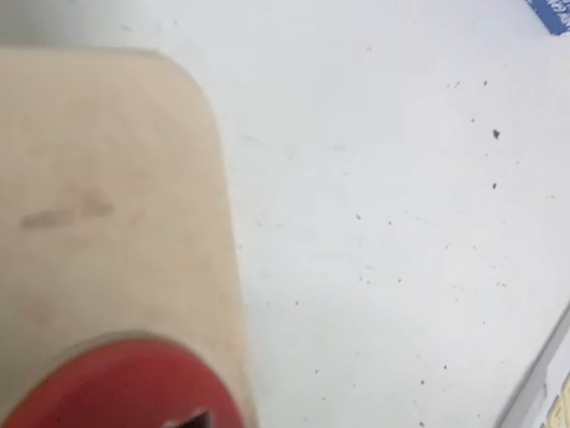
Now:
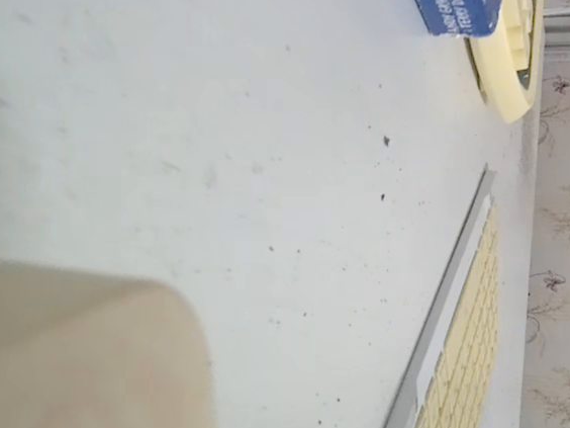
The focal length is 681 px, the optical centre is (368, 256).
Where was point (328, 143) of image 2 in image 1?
[422, 131]
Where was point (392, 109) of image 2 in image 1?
[504, 105]
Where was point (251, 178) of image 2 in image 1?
[334, 155]
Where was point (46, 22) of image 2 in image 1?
[144, 30]
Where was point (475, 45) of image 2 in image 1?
out of view
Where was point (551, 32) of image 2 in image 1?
out of view
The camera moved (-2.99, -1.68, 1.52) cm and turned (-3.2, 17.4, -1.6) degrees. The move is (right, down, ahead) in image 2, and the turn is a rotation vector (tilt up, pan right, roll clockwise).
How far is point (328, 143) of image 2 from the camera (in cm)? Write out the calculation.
Match in image 1: (422, 131)
Lens distortion: small, but non-square pixels can throw off triangulation
Estimated depth ≈ 16.2 cm
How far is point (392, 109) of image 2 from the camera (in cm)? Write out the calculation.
Match in image 1: (504, 105)
Lens distortion: small, but non-square pixels can throw off triangulation
Estimated depth ≈ 21.0 cm
